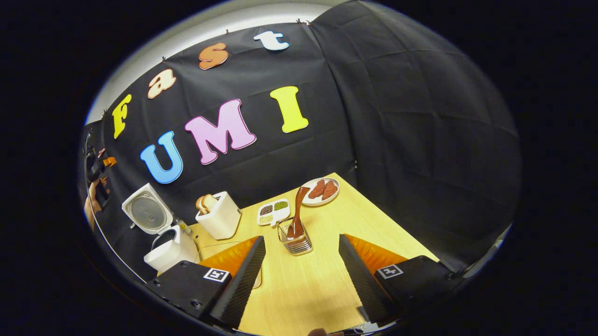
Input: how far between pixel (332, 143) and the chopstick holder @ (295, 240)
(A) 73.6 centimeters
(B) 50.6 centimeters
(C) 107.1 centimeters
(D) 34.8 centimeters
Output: A
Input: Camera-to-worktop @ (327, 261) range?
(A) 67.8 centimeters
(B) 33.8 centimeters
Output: B
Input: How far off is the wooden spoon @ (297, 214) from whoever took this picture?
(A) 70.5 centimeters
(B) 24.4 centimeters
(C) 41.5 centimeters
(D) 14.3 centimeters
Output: C
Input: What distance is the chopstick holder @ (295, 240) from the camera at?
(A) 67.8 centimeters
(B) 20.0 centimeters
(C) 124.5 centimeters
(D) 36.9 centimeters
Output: D
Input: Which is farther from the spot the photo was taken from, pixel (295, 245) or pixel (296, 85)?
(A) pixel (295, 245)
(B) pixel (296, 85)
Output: B
